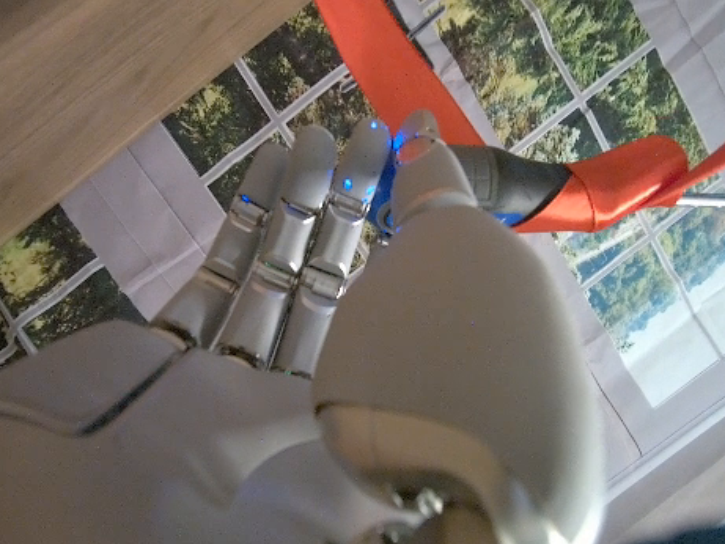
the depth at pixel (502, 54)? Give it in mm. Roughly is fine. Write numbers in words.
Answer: four hundred fifty-seven millimetres
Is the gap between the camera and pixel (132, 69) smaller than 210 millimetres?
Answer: nope
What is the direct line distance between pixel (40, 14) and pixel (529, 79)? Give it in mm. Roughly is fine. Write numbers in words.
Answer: four hundred eighty-seven millimetres
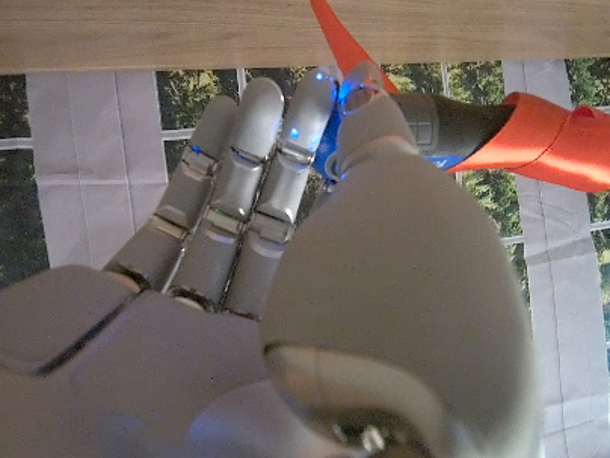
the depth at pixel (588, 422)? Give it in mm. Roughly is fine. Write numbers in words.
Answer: six hundred fifteen millimetres
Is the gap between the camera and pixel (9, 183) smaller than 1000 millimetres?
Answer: yep
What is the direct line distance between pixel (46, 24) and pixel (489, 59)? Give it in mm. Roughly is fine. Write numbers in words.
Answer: six hundred twenty-three millimetres
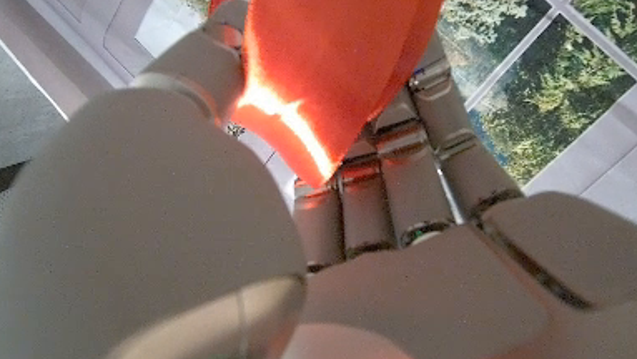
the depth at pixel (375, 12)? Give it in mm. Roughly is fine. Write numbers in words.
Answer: ninety-two millimetres
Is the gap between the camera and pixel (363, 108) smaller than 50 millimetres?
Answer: nope
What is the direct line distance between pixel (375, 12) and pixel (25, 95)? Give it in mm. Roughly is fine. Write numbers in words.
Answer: one thousand three hundred eighty-one millimetres
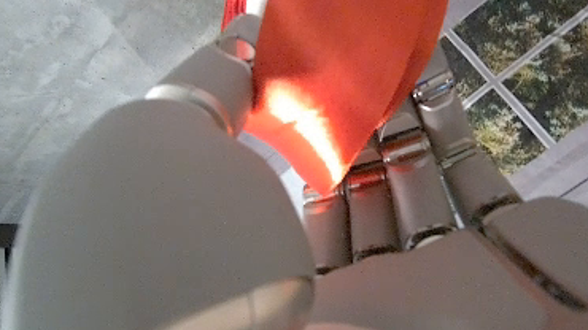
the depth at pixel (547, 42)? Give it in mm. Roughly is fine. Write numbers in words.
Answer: four hundred seventy-seven millimetres
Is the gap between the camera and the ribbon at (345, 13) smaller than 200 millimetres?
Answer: yep
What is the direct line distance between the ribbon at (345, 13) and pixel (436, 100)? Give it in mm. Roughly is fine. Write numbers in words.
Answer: forty-eight millimetres
